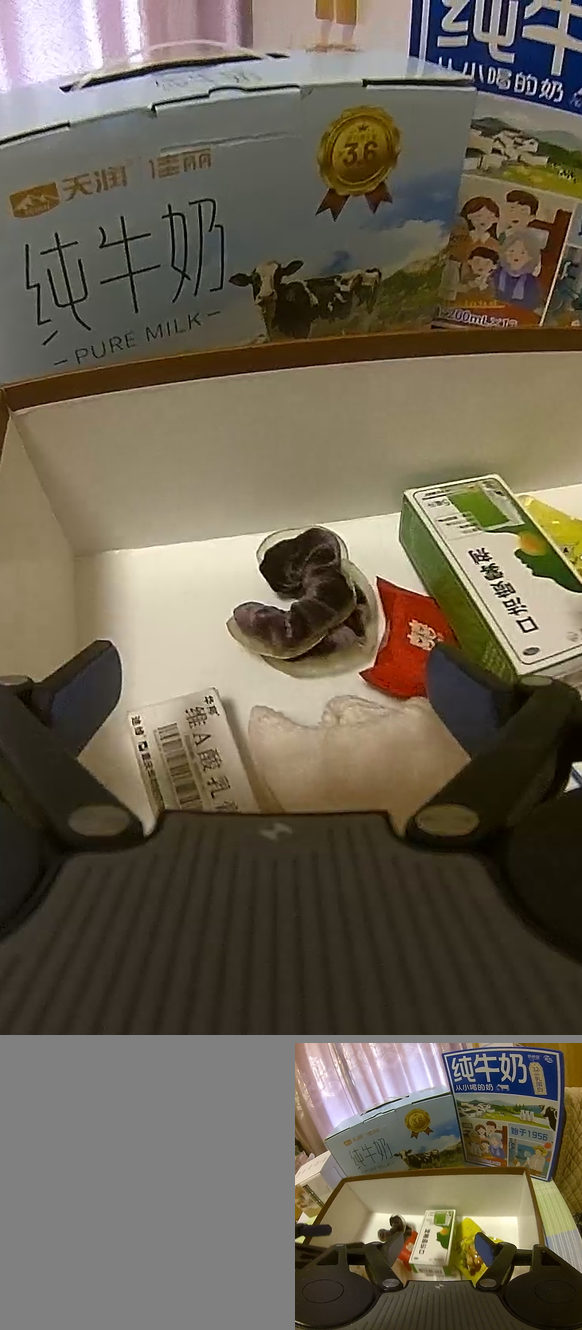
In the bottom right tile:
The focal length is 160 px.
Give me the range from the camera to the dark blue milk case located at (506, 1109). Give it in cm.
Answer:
26.9 cm
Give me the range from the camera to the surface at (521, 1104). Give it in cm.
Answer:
24.4 cm
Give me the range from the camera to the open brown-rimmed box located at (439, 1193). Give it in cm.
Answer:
27.5 cm
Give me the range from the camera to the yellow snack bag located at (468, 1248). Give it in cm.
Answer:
24.1 cm
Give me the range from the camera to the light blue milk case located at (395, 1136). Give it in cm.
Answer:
29.9 cm
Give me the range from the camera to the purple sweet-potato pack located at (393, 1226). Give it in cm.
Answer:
28.5 cm
